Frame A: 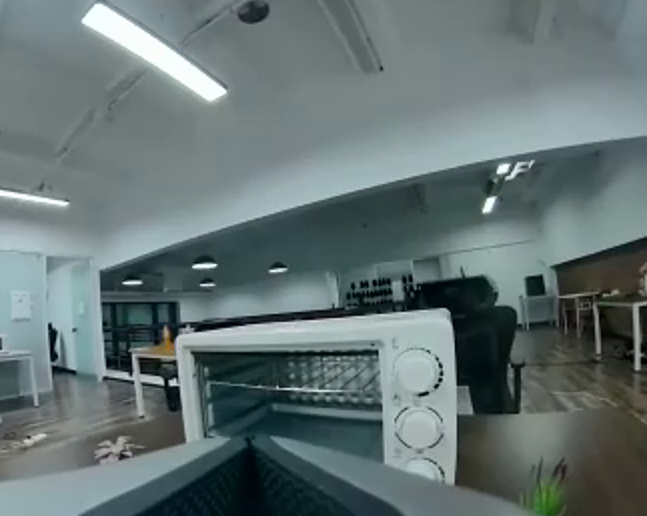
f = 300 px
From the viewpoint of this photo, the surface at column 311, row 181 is 2.61 meters away.
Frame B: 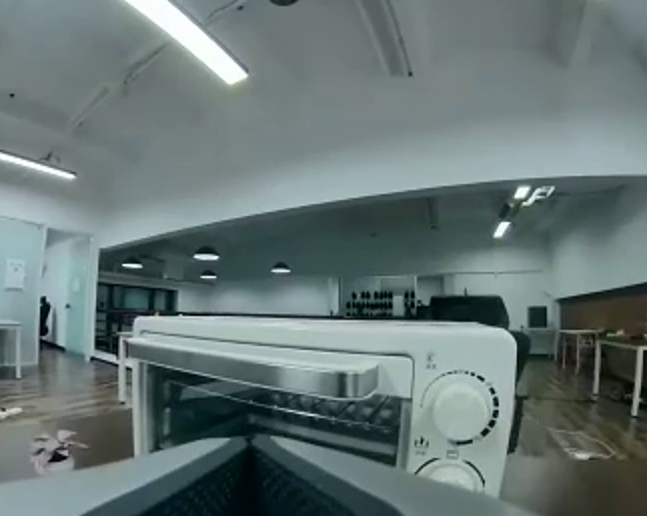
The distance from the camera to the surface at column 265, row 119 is 2.74 meters.
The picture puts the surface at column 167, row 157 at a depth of 3.20 meters.
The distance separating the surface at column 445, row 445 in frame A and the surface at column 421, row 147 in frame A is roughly 2.37 meters.
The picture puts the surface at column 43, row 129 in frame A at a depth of 2.33 meters.
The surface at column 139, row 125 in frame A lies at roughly 2.63 meters from the camera.
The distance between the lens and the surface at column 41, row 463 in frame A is 0.36 meters.
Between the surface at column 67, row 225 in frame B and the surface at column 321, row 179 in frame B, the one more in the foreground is the surface at column 321, row 179 in frame B.
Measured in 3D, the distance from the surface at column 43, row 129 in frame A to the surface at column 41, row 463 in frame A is 3.69 meters.
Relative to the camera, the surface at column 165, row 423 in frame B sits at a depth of 0.34 meters.
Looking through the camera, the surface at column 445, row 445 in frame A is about 0.28 meters away.
